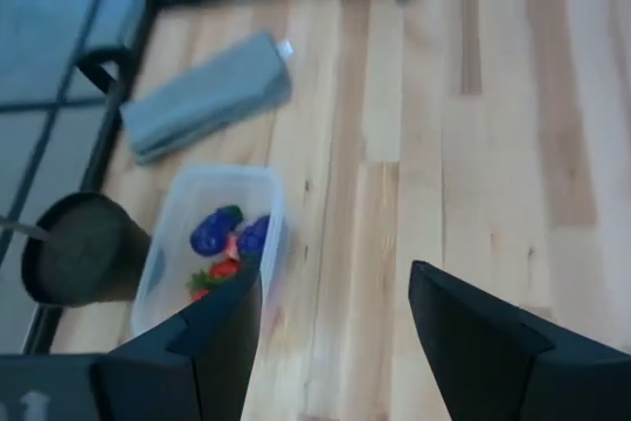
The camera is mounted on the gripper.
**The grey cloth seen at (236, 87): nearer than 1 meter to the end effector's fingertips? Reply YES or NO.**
YES

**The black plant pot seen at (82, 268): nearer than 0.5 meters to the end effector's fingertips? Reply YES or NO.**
YES

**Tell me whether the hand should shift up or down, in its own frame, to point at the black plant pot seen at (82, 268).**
down

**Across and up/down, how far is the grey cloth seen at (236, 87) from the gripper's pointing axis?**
left: 0.094 meters, up: 0.043 meters

